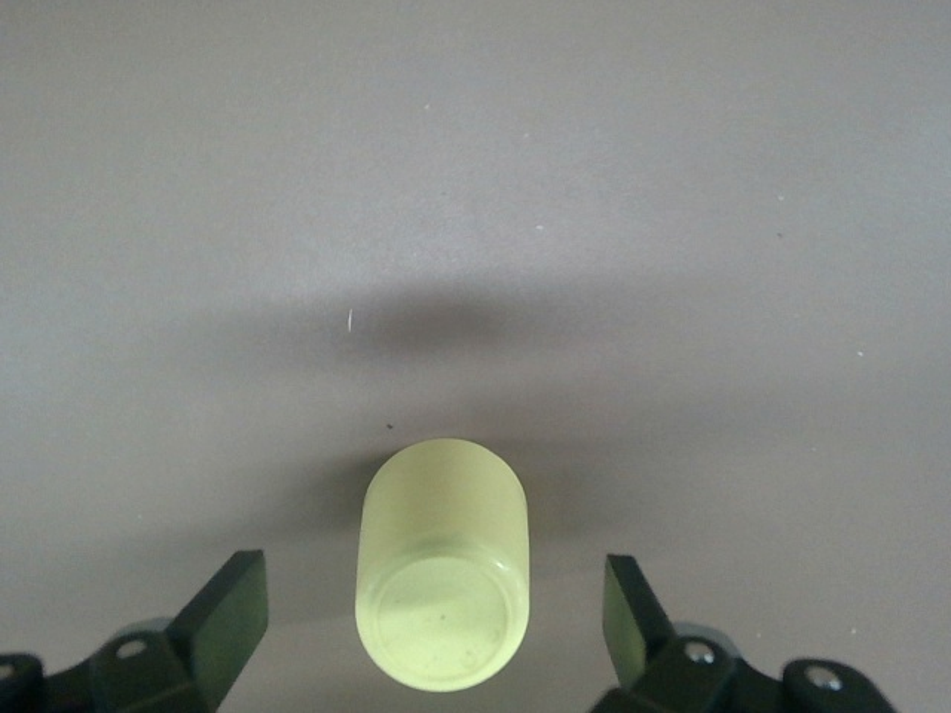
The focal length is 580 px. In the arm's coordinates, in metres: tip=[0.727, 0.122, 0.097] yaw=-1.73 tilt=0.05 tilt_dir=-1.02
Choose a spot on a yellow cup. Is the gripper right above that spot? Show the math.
Yellow cup: pixel (443, 528)
Where the gripper would land: (442, 542)
Offset right in the picture ≈ 0.001 m
Offset up in the picture ≈ 0.002 m
Picture right, in the arm's axes = (cos(yaw), sin(yaw)) = (cos(-1.73), sin(-1.73)) = (-0.159, -0.987)
Picture up, in the arm's axes = (-sin(yaw), cos(yaw)) = (0.987, -0.159)
Move = offset right × picture right + offset up × picture up = 0.001 × (-0.159, -0.987) + 0.002 × (0.987, -0.159) = (0.002, -0.001) m
New position = tip + move = (0.727, 0.122) + (0.002, -0.001) = (0.729, 0.121) m
Distance to move = √(0.002² + (-0.001)²) = 0.002 m
Lined up (within 0.02 m)? 0.002 < 0.02, so yes
